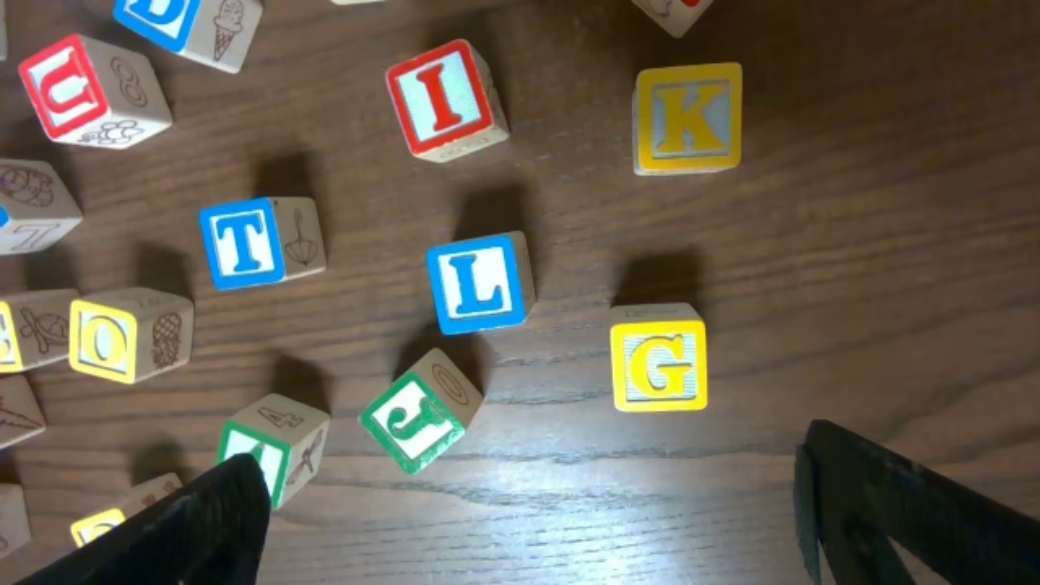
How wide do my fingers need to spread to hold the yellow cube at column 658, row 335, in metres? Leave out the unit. 0.030
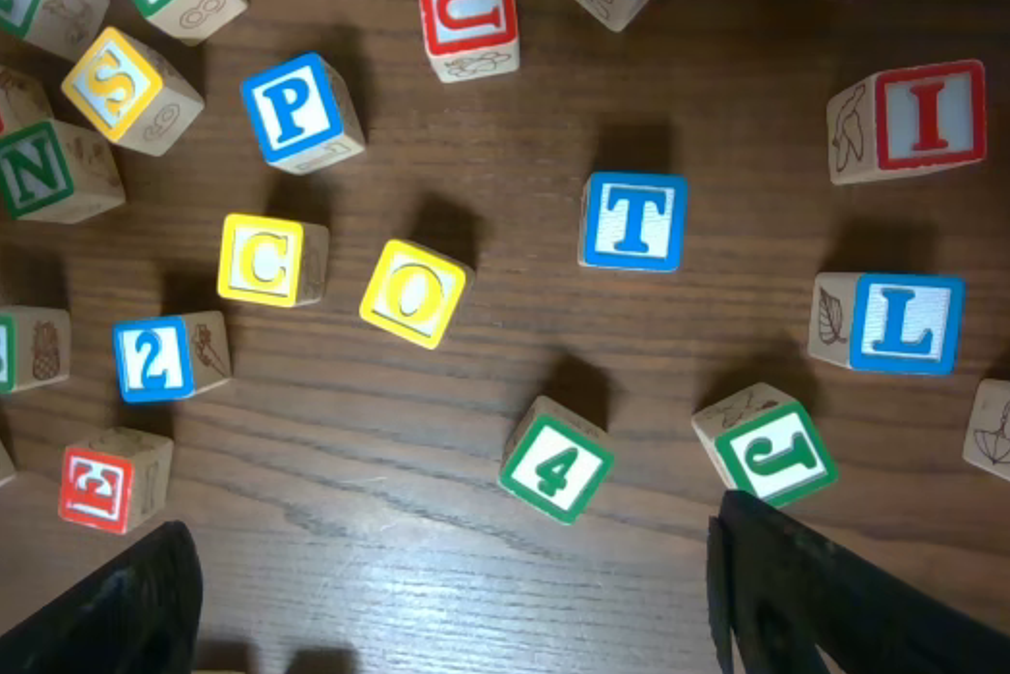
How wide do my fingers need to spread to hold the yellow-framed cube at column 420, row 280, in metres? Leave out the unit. 0.030
